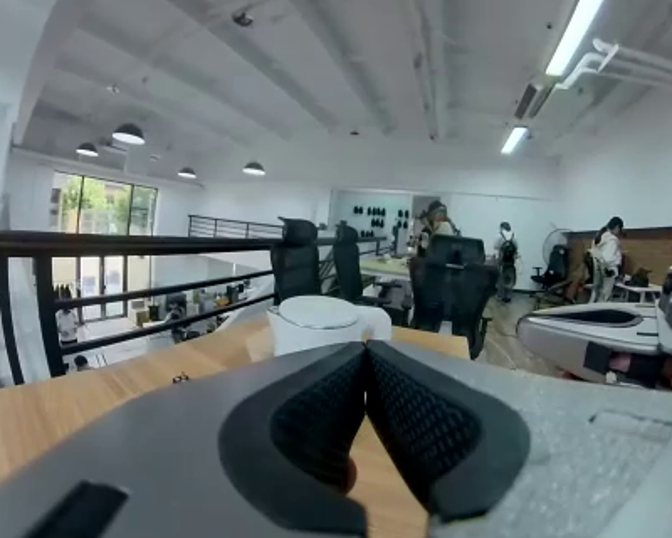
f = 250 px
10 meters: is pixel column 508, row 286 farther than that from the camera? Format: JSON
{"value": false}
What's the camera's distance to pixel column 568, row 125? [metres] Format: JSON
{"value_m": 2.79}
which is nearer, pixel column 225, row 39 or pixel column 140, row 246
Format: JSON
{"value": "pixel column 140, row 246"}
Is the camera more than 4 meters away from pixel column 590, row 258? Format: JSON
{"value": false}
Distance from camera: which is greater, pixel column 244, row 128 or pixel column 189, row 276? Format: JSON
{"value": "pixel column 189, row 276"}
What distance separates pixel column 568, row 125 from pixel column 590, row 258? [metres] Format: JSON
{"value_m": 2.59}
